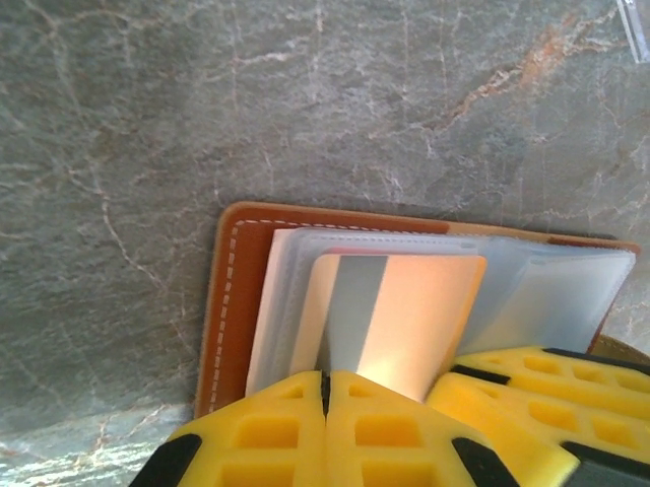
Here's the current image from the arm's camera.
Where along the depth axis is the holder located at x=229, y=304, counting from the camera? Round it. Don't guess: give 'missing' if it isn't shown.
Roughly 8 cm
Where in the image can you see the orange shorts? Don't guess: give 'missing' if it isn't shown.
missing
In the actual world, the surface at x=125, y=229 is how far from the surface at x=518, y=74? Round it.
Roughly 10 cm
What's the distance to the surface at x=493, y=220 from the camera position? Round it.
Roughly 12 cm
